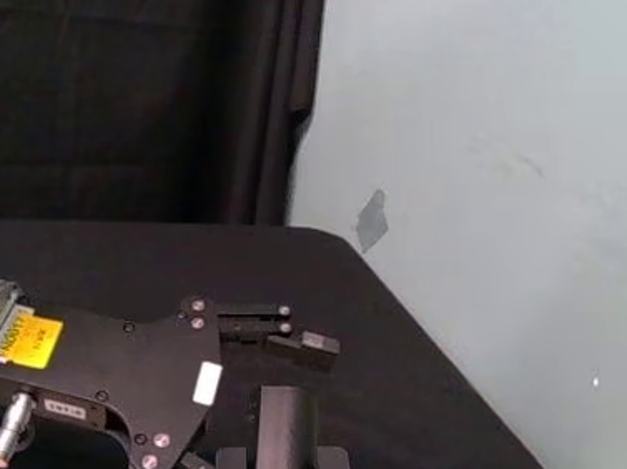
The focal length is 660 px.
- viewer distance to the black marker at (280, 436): 15.1 centimeters
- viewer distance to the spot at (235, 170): 93.3 centimeters
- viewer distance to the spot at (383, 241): 71.5 centimeters
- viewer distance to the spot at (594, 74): 45.0 centimeters
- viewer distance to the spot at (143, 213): 94.3 centimeters
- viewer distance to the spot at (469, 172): 57.5 centimeters
